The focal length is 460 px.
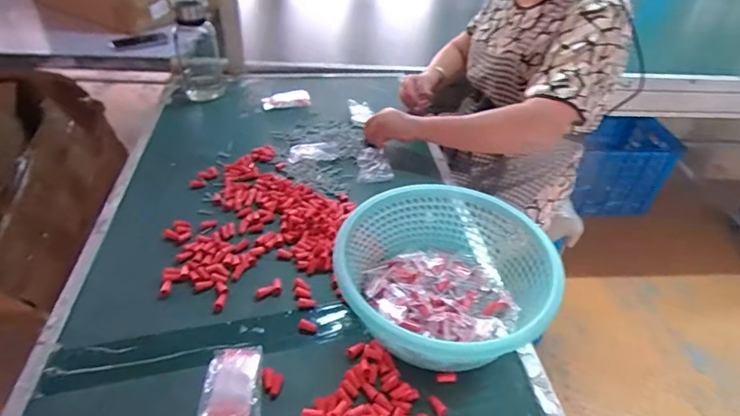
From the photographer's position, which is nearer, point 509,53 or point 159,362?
point 159,362

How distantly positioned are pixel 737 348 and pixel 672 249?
484 mm

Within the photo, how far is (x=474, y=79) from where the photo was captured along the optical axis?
1045 millimetres

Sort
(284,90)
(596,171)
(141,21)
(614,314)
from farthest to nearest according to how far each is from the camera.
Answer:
1. (596,171)
2. (614,314)
3. (141,21)
4. (284,90)

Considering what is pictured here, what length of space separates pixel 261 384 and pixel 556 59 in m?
0.72

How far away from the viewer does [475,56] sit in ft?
3.43

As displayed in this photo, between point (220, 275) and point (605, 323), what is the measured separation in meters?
1.49

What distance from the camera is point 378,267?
0.65 m

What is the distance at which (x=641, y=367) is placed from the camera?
1485 millimetres

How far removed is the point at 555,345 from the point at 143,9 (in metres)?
1.67

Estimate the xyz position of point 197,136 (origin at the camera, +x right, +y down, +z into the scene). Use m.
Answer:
(-0.356, -0.148, 0.950)

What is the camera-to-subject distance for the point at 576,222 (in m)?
1.23

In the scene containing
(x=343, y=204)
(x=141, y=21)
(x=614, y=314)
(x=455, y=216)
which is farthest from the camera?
(x=614, y=314)

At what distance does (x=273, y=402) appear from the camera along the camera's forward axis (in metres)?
0.51

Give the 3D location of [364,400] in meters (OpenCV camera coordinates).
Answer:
(-0.006, 0.219, 0.523)

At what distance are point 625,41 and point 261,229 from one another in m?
0.74

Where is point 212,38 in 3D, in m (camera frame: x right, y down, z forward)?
(-0.372, -0.400, 1.084)

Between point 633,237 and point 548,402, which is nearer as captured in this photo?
point 548,402

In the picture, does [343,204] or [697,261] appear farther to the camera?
[697,261]

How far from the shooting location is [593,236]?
6.754 ft

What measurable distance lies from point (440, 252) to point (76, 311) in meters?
0.50

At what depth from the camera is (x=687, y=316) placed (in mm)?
1725

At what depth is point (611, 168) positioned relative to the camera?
75.17 inches
